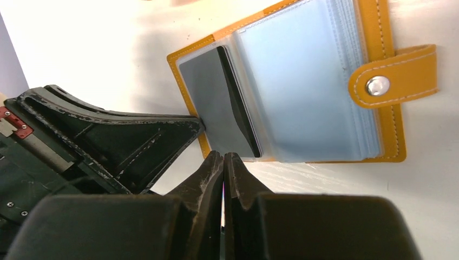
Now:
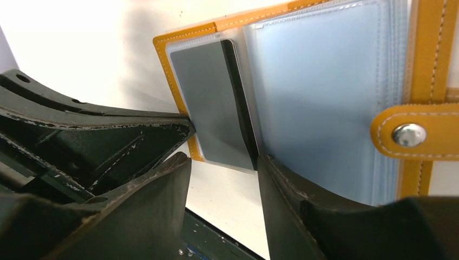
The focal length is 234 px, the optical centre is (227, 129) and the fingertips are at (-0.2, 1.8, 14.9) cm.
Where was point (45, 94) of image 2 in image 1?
[79, 102]
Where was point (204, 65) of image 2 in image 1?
[206, 69]
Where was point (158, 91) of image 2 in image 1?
[170, 101]
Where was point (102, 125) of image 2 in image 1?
[127, 120]
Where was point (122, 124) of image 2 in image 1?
[143, 121]
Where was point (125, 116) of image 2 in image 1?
[145, 116]
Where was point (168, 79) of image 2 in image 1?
[180, 87]
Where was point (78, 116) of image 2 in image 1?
[107, 115]
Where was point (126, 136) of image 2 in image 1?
[147, 132]
